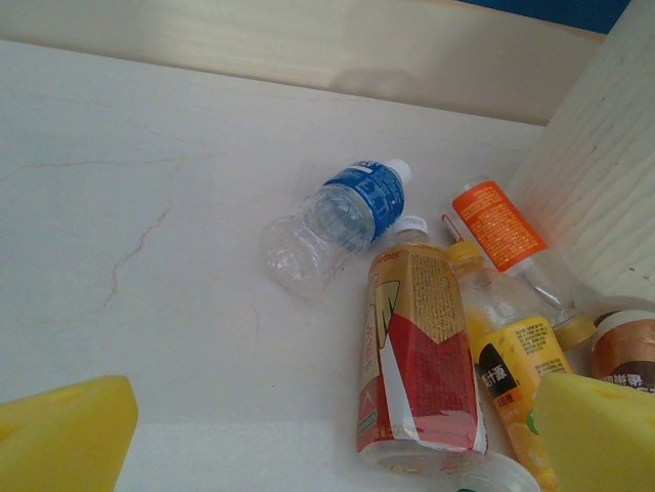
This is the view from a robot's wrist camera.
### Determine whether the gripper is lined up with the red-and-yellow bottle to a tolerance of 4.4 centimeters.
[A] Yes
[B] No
B

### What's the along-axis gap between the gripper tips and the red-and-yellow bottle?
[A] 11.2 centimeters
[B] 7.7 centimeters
A

